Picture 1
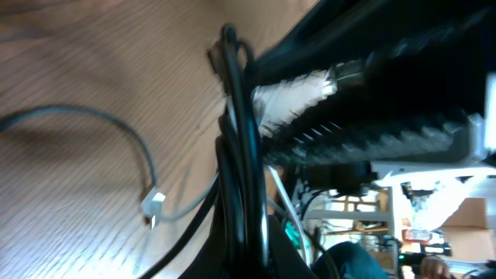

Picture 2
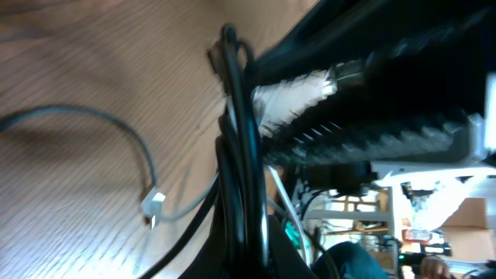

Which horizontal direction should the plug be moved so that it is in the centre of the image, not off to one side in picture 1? right
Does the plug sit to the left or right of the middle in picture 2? left
